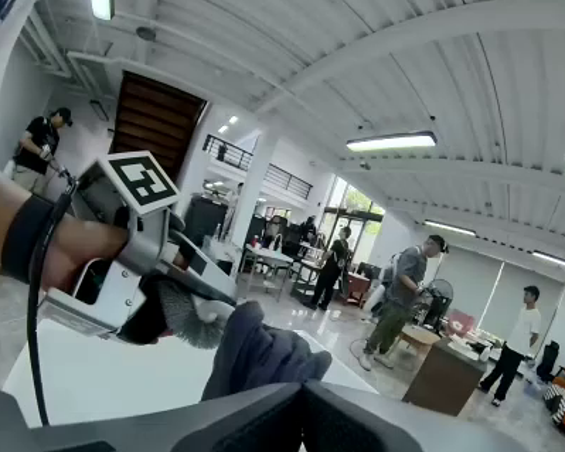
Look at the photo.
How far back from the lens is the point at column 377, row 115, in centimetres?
236.8 cm
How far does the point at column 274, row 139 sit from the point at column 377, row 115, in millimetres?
1576 mm
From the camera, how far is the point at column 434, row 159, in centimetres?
258.9 cm
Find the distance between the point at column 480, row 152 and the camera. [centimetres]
191.6 cm
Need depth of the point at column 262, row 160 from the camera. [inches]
132.3 in
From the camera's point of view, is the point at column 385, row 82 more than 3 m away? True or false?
false
